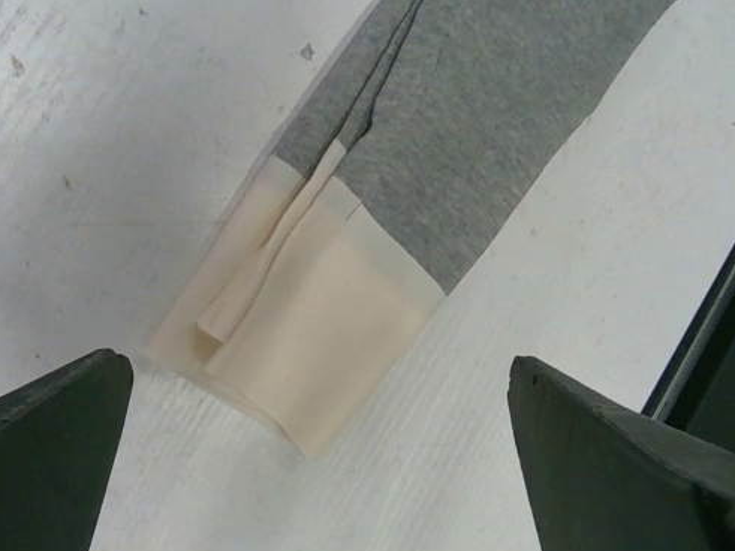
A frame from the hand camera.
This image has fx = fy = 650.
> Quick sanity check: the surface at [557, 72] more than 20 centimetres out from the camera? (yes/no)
Yes.
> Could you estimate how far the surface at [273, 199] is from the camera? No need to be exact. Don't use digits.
Twenty-one centimetres.
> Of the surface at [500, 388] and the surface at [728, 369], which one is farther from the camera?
The surface at [728, 369].
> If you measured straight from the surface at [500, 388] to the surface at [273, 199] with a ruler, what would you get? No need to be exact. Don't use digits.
Twelve centimetres.
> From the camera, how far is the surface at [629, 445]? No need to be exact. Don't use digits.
Nine centimetres.
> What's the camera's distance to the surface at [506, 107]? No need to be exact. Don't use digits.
Twenty-five centimetres.
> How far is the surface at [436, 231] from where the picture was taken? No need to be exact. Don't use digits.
Twenty-four centimetres.
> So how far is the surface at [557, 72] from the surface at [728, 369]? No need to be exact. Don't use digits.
Eighteen centimetres.
